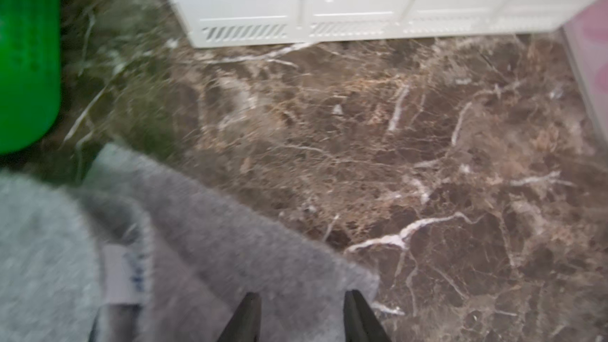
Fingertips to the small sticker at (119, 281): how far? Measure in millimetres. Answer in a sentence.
The distance from the fingertips to the small sticker at (119, 281) is 95 mm.
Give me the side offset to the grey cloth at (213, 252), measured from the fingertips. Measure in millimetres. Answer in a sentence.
For the fingers to line up with the grey cloth at (213, 252), the hand should shift 53 mm left.
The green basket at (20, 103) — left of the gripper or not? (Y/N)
Y
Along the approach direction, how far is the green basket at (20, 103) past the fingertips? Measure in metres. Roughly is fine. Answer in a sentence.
The gripper's remaining advance to be level with the green basket at (20, 103) is 0.07 m.
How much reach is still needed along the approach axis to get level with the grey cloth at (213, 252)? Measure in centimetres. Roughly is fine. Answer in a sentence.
Depth-wise, along the approach, the grey cloth at (213, 252) lies in front of the fingers by 4 cm.
